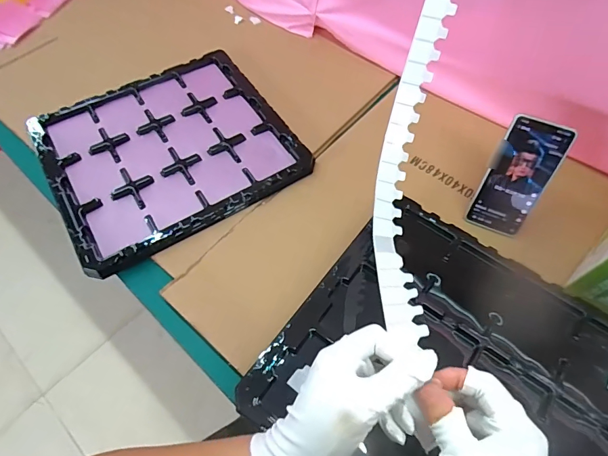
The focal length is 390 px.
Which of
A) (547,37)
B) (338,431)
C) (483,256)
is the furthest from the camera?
(547,37)

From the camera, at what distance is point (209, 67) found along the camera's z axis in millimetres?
753

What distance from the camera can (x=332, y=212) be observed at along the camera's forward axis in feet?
2.026

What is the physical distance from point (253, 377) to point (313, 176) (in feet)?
1.118

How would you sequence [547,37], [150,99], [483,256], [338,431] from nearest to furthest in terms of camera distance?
[338,431] → [483,256] → [547,37] → [150,99]

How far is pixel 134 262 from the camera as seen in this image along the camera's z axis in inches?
21.95

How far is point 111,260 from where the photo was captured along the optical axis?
534 millimetres

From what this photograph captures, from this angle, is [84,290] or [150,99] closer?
[150,99]

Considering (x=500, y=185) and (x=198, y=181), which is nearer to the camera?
(x=500, y=185)

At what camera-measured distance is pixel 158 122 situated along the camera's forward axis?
2.245ft

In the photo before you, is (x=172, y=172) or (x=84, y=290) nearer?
(x=172, y=172)

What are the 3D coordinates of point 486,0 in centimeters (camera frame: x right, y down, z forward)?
(28.1, -35.1, 60.6)

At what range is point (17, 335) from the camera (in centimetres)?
129.9

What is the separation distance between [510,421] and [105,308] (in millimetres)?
1542

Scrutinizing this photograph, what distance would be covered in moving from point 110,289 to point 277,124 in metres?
1.161

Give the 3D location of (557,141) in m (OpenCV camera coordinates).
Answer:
(0.331, -0.114, 0.517)

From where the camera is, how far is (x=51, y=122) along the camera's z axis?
2.205 feet

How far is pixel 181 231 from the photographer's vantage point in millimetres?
576

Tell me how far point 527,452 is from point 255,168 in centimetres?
50.5

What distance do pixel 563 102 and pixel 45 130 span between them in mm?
875

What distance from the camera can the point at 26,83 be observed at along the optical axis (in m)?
0.768

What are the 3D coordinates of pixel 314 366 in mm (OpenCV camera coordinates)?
(8, 108, 308)

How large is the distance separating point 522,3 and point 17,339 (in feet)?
5.348
